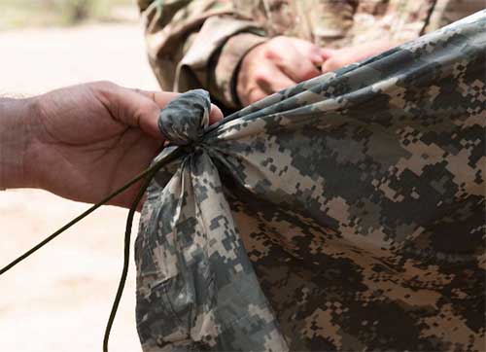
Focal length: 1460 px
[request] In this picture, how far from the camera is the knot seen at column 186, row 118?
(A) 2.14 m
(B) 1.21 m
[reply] (B) 1.21 m
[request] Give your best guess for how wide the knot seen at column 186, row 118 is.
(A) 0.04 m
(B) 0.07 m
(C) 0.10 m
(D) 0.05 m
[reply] (D) 0.05 m
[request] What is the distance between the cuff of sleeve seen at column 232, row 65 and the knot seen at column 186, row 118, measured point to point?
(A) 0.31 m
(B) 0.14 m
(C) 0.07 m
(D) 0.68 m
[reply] (D) 0.68 m
